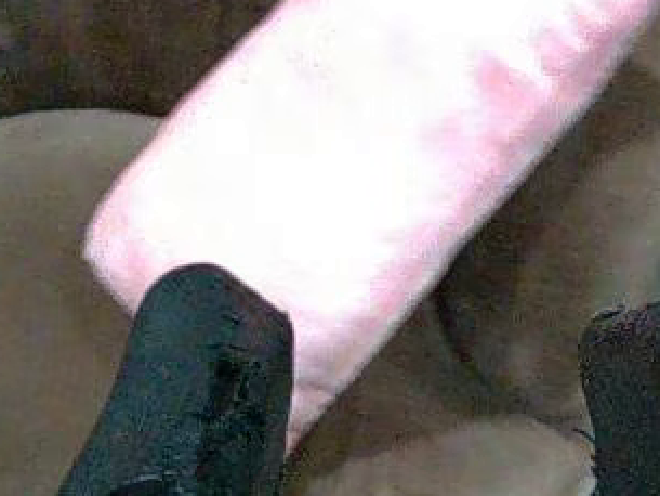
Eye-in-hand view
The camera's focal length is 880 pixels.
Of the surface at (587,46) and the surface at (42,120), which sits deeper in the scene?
the surface at (42,120)

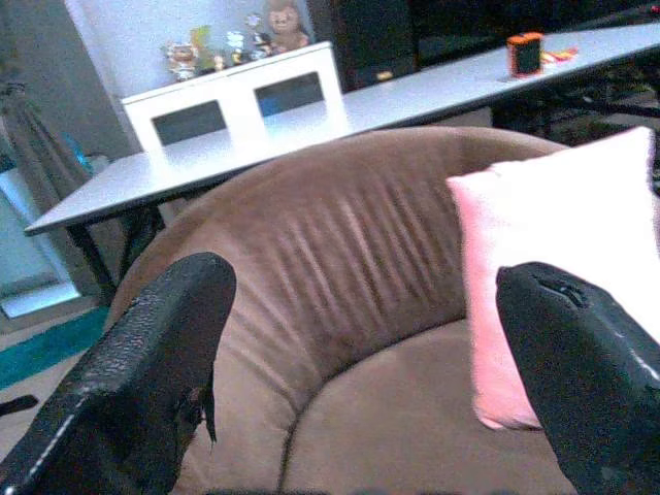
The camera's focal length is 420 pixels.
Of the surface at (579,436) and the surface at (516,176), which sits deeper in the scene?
the surface at (516,176)

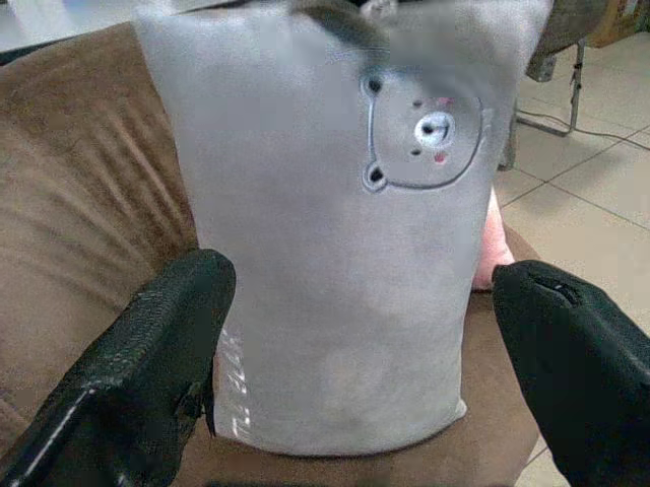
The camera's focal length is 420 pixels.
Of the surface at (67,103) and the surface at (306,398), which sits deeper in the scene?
the surface at (67,103)

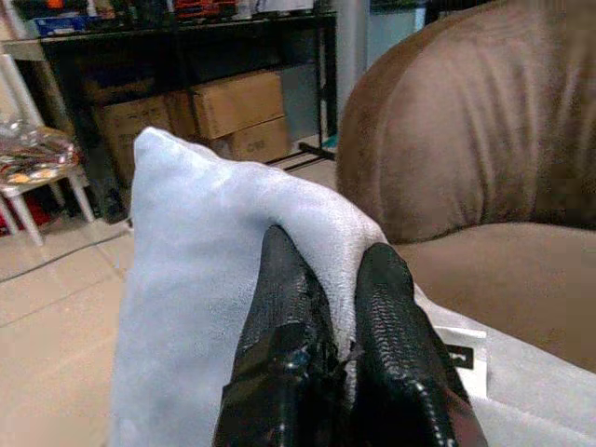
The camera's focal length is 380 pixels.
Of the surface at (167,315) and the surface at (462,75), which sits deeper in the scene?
the surface at (462,75)

